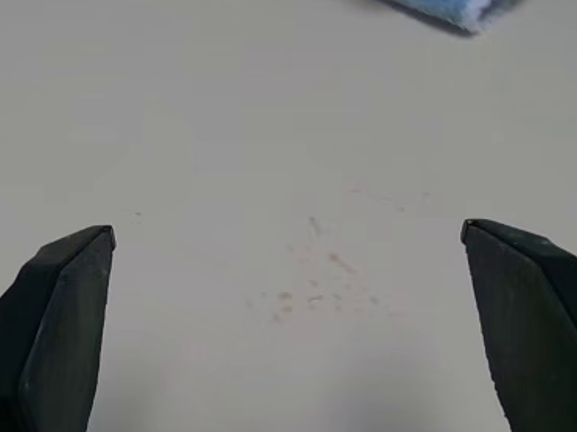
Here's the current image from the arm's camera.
Query: How far off is the spot at pixel x=157, y=356 from whoever took this picture (m)?
Result: 0.195 m
Query: Estimate depth: the spot at pixel x=417, y=33. Give it in m.
Result: 0.321 m
Query: Which has the larger depth value, the spot at pixel x=397, y=390 or the spot at pixel x=493, y=157?
Result: the spot at pixel x=493, y=157
Query: the spot at pixel x=489, y=30 or the spot at pixel x=332, y=167 nearer to camera
Result: the spot at pixel x=332, y=167
Query: The spot at pixel x=157, y=356 from the spot at pixel x=397, y=390, distance (m)?
Result: 0.075 m
Query: Give the depth of the spot at pixel x=517, y=389 relative to the camera. Give it in m.
Result: 0.098 m
Query: Find the distance between the spot at pixel x=489, y=30 and the spot at pixel x=332, y=167. Give it in m.
Result: 0.130 m
